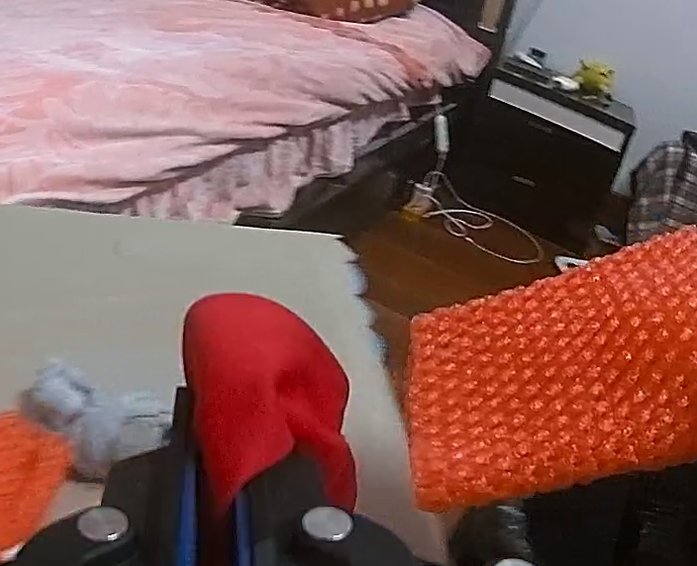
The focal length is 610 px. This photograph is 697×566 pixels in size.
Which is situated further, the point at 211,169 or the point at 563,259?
the point at 563,259

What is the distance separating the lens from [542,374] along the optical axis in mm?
217

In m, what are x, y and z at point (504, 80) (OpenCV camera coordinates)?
(0.522, -0.631, 1.841)

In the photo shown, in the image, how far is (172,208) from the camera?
0.828 m

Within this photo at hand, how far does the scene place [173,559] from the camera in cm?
7.2

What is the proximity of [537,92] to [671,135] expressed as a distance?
632mm

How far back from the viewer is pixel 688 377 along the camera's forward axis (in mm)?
191

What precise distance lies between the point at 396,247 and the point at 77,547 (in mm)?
1614

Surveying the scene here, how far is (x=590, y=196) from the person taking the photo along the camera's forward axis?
1.862 metres

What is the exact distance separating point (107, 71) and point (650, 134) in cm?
194.6

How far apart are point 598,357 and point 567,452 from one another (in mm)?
40

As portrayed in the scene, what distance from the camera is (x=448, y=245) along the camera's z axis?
5.770 ft

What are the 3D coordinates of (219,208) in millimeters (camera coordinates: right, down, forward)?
(-204, -119, 951)

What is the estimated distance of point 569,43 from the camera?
2030 mm

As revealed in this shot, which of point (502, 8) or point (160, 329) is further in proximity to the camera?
point (502, 8)

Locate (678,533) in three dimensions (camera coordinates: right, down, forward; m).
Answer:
(0.288, 0.205, 0.425)

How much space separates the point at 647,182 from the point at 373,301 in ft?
3.721

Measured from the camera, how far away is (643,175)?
190.7cm

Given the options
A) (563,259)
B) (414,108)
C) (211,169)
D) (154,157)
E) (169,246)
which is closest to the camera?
(169,246)

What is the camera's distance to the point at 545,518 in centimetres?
40.9

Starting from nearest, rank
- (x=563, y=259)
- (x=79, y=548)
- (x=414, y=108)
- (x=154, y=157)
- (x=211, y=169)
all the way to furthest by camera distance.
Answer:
1. (x=79, y=548)
2. (x=154, y=157)
3. (x=211, y=169)
4. (x=414, y=108)
5. (x=563, y=259)

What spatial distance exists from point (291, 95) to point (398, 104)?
1.711ft

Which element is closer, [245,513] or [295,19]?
[245,513]
